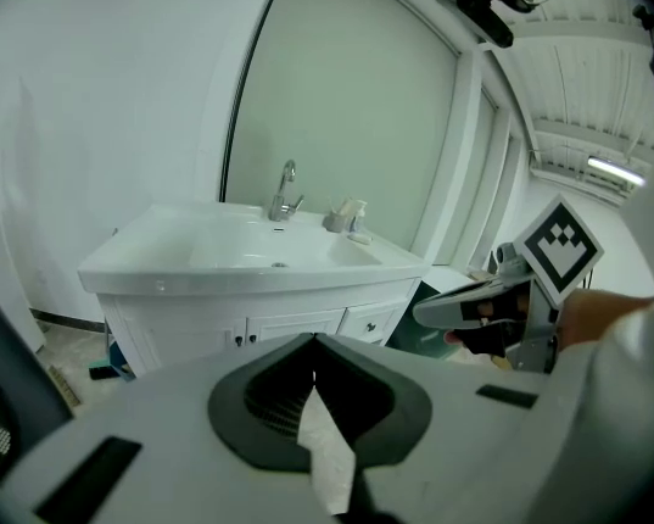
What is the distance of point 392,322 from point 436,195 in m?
1.25

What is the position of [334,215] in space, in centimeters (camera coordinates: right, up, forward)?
(3.6, 22.1, 84.8)

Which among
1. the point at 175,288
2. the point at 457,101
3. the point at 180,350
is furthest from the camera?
the point at 457,101

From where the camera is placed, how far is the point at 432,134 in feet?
3.85

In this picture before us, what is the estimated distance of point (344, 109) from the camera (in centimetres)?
81.3

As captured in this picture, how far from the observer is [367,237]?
82.6 centimetres

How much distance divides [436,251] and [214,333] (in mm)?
1839

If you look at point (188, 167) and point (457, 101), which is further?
point (457, 101)

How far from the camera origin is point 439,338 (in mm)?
1038

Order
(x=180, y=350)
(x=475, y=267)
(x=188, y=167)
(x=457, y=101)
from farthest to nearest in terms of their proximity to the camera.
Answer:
(x=475, y=267) > (x=457, y=101) > (x=188, y=167) > (x=180, y=350)

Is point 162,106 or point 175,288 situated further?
point 162,106

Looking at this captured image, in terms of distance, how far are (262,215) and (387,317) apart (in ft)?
2.18

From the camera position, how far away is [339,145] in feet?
2.96

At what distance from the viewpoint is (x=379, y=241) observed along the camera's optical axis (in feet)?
2.88

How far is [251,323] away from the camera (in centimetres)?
42.1

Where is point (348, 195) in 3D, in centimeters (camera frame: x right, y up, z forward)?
(13.8, 40.4, 107.7)

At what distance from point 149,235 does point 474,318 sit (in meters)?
0.62

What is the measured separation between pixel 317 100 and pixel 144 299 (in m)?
1.07

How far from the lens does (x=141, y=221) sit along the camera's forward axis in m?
0.39

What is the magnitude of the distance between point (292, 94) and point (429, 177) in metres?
1.23

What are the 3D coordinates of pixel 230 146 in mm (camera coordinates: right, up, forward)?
(-435, 525, 676)

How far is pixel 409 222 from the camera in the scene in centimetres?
146.8

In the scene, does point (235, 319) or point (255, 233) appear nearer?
point (235, 319)
